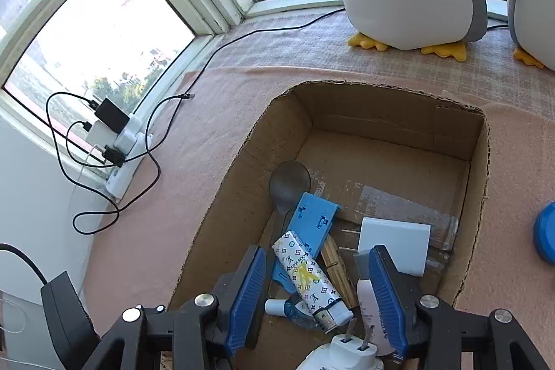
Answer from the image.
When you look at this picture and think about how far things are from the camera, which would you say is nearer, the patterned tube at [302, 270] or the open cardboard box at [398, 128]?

patterned tube

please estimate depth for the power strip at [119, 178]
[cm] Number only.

35.3

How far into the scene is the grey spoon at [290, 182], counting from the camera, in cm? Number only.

21.9

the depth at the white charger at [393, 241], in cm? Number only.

15.7

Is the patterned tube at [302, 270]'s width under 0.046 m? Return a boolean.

true

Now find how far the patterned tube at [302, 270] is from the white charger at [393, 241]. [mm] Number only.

66

